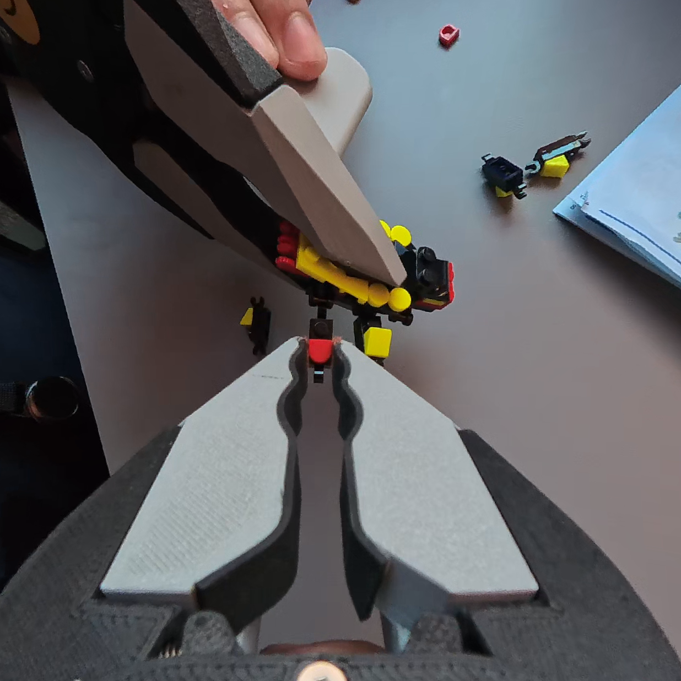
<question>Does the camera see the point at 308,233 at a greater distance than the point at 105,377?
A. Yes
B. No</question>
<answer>B</answer>
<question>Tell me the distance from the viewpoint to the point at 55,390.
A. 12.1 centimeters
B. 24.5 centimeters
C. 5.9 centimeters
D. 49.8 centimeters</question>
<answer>B</answer>
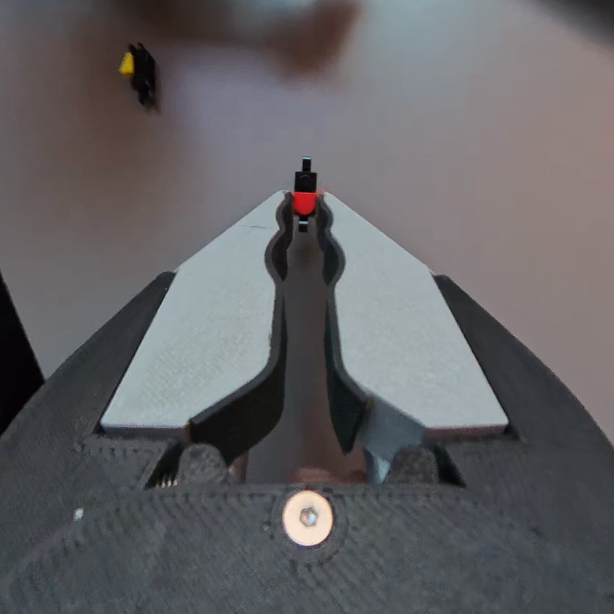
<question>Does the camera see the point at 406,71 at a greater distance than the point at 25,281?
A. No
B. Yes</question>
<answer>A</answer>
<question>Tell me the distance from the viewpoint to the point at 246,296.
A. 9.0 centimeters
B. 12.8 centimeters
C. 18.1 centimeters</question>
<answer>A</answer>
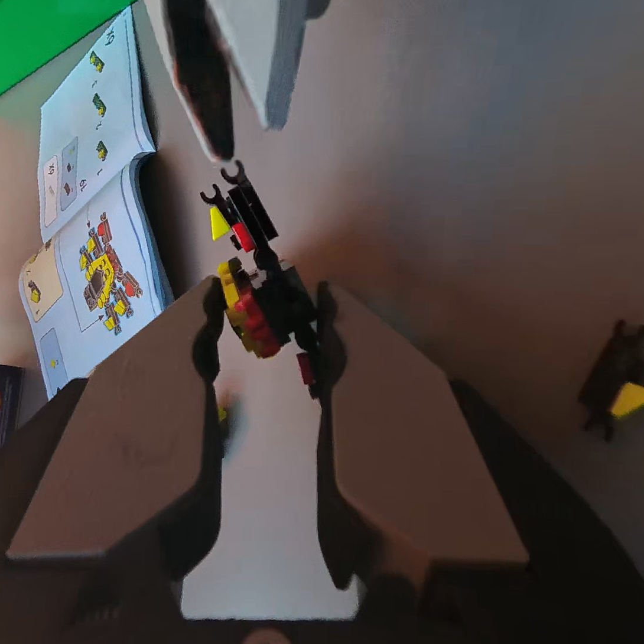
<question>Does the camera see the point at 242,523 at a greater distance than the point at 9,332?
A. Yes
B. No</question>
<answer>B</answer>
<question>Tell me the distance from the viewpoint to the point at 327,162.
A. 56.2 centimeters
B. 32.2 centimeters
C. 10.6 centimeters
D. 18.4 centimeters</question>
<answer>D</answer>
